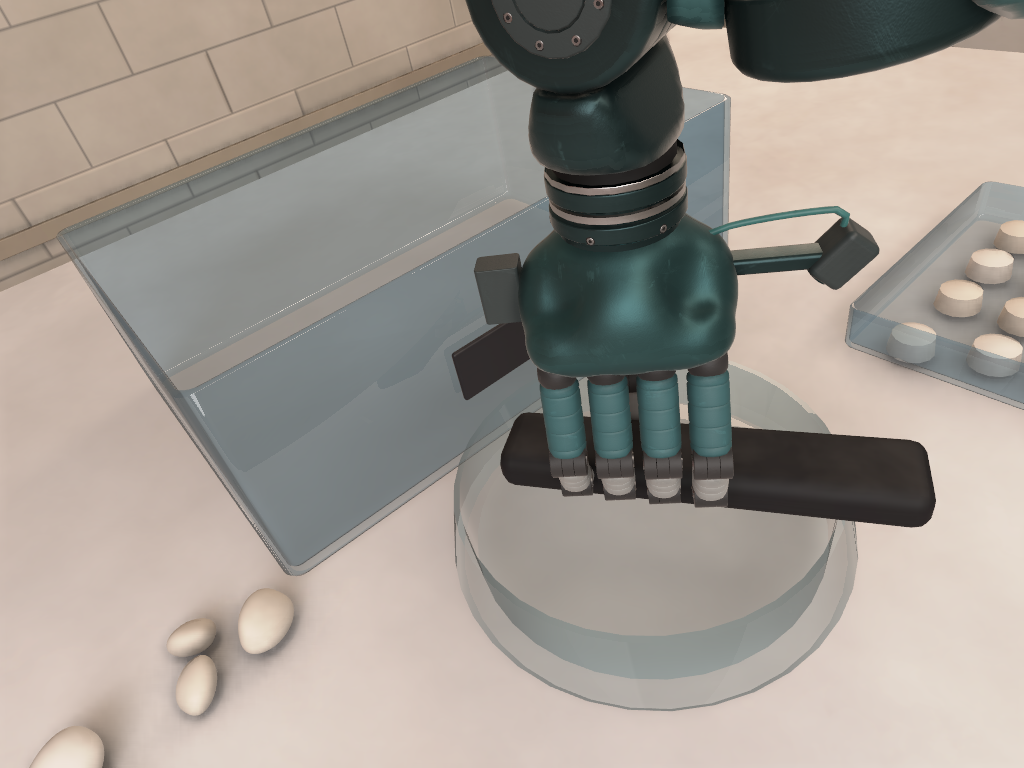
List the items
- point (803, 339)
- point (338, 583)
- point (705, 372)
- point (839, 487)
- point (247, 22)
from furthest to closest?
point (247, 22) → point (803, 339) → point (338, 583) → point (839, 487) → point (705, 372)

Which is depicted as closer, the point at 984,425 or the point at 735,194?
the point at 984,425

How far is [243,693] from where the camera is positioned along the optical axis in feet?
1.481

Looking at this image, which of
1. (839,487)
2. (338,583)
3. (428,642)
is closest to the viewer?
(839,487)

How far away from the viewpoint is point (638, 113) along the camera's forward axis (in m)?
0.259

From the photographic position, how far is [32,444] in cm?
70.3

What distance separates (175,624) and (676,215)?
0.445m

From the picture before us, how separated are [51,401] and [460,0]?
1175 millimetres

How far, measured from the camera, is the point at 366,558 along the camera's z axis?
0.518 m

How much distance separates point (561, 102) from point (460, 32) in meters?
1.440

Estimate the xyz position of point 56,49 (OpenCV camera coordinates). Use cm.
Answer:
(-71.1, -52.2, 110.0)

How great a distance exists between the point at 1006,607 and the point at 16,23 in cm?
139.0

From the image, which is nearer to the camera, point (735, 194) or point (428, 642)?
point (428, 642)

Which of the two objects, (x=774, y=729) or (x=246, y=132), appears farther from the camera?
(x=246, y=132)

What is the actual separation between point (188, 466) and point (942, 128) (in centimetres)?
94.5

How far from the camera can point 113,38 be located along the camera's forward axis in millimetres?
1140

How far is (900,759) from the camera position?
35.8 cm

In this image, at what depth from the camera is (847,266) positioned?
305 mm

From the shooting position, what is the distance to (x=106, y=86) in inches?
45.70

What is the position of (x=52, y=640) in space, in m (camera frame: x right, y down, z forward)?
(-0.333, 0.186, 0.511)

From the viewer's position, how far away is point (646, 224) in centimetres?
28.3

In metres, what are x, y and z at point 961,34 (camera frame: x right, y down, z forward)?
(0.121, -0.094, 0.190)

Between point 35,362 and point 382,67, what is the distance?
92.5 cm
